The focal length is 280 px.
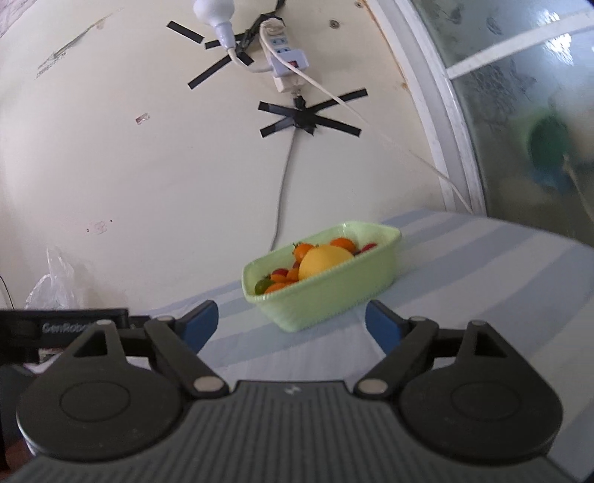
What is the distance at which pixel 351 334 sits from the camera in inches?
8.96

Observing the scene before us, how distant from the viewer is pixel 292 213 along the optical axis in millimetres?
536

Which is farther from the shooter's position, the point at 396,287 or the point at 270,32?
the point at 270,32

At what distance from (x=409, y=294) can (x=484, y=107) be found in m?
0.389

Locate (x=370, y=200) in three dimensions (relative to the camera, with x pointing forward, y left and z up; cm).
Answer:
(54.3, -14.8, 8.3)

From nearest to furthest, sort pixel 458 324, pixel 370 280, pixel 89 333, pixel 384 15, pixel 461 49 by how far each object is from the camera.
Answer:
pixel 89 333 → pixel 458 324 → pixel 370 280 → pixel 461 49 → pixel 384 15

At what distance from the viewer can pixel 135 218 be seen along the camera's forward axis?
1.677 feet

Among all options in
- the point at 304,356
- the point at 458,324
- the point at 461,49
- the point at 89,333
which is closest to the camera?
the point at 89,333

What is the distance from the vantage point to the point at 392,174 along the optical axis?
1.755ft

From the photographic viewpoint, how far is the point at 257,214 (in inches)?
20.94

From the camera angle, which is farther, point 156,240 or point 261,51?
point 156,240

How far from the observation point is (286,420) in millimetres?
47

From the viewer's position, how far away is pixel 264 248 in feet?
1.794

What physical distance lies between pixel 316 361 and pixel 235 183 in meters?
0.393

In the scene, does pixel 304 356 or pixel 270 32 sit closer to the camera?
pixel 304 356

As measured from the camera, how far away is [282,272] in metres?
0.362

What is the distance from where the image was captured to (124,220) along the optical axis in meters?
0.510

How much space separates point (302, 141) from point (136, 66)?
40.5cm

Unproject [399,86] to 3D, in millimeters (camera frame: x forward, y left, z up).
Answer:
(496, -218, 328)

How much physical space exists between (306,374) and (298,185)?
15.34 inches

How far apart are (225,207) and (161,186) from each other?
141 millimetres

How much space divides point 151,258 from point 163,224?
3.20 inches

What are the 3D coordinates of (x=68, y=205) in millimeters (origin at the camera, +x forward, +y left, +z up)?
(486, 533, 84)
